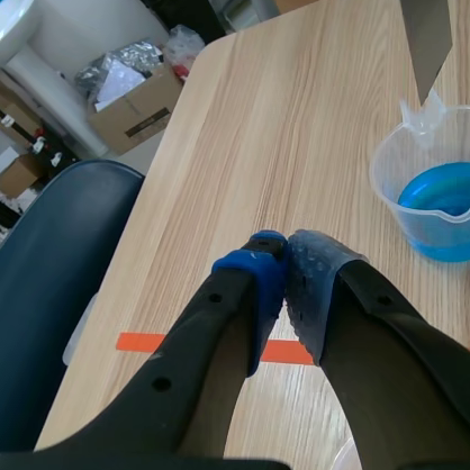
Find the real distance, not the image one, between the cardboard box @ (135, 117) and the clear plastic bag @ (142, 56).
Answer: It's about 30.1 cm.
